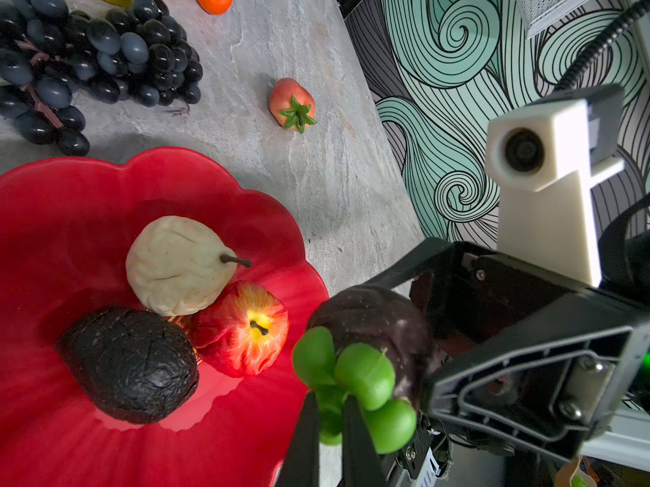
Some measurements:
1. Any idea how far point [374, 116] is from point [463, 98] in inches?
Going straight from point [374, 116] to point [463, 98] covers 7.3 inches.
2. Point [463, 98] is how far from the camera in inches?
From the lens, point [463, 98] is about 22.6 inches away.
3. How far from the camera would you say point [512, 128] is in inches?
Point [512, 128] lies at roughly 4.9 inches from the camera.
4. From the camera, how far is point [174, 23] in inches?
Point [174, 23] appears at a camera distance of 9.4 inches.
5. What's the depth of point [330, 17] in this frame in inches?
From where the picture was taken, point [330, 17] is about 22.4 inches away.
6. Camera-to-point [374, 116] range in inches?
The range from the camera to point [374, 116] is 23.4 inches.
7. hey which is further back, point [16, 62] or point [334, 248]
Of point [16, 62] and point [334, 248], the more distant from the viewpoint is point [334, 248].
